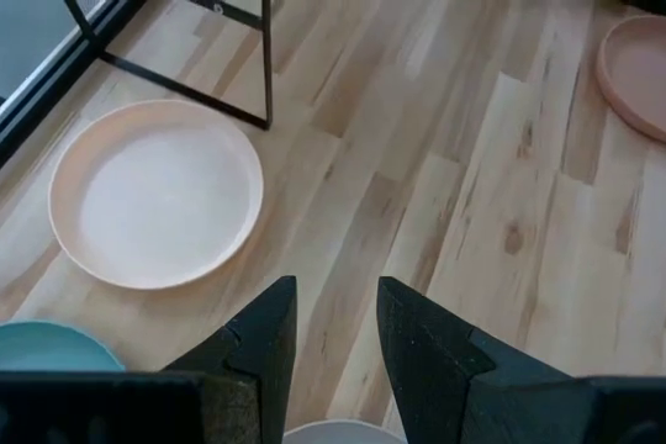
**Question:** Is the teal plate at 20,352 leftward or rightward of the gripper?
**Answer:** Left

**Question:** Q: Based on the wrist camera image, which vertical direction must the end effector shift to point directly at the teal plate at 20,352?
**Answer:** Down

**Question:** How far forward is the teal plate at 20,352, measured from the fingertips along where the gripper points? A rough figure will do.
**Answer:** Roughly 16cm

